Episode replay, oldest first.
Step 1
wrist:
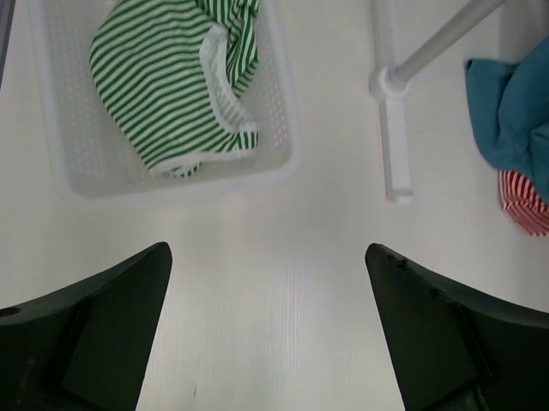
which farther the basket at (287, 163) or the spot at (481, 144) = The spot at (481, 144)
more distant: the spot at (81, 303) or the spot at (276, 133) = The spot at (276, 133)
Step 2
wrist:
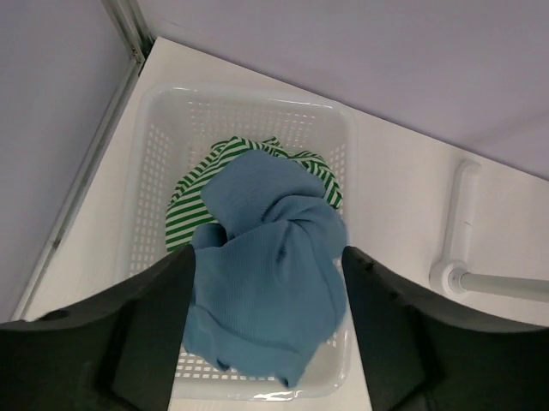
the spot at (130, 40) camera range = 49.9 centimetres
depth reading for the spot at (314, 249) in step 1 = 46.9 centimetres
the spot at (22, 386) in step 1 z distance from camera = 6.3 centimetres
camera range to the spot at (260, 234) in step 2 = 23.9 centimetres
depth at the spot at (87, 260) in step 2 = 44.9 centimetres
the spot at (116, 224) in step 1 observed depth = 43.1 centimetres
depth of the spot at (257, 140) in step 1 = 44.5 centimetres
